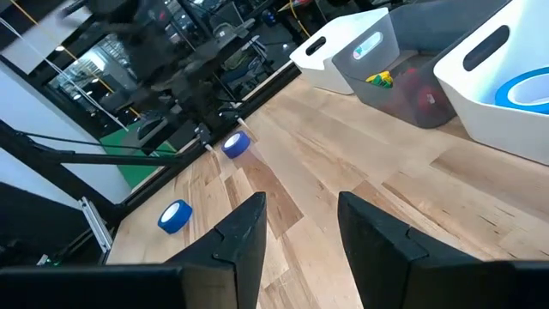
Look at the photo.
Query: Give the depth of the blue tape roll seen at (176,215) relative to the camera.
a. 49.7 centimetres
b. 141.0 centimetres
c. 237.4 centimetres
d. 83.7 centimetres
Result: a
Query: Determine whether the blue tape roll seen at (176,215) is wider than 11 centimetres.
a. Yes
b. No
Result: b
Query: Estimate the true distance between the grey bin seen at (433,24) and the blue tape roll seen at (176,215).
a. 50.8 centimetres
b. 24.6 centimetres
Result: a
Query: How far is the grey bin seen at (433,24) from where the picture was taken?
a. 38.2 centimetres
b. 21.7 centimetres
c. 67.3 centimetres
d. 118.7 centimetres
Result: a
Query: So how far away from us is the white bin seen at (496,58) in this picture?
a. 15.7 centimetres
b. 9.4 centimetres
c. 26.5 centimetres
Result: c
